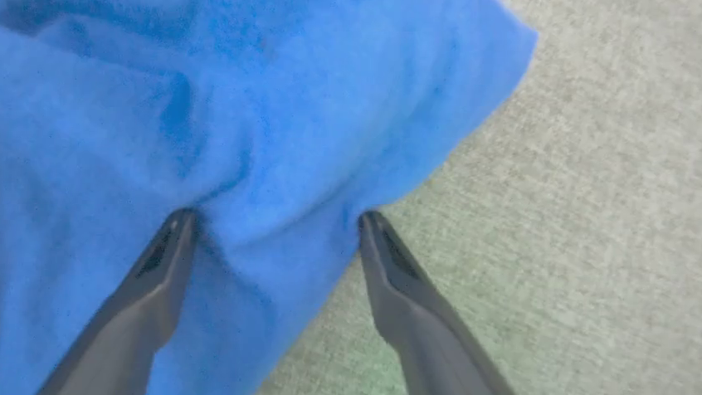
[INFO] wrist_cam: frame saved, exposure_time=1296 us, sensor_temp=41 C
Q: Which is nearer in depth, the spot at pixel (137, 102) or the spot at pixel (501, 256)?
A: The spot at pixel (137, 102).
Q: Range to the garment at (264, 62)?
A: About 8.9cm.
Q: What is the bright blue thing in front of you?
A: A piece of cloth
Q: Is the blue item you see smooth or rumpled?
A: Rumpled, with folds
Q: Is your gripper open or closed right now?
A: My gripper is open.
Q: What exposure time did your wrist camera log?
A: The logged exposure time was 1296 us.
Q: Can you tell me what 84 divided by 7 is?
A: 12
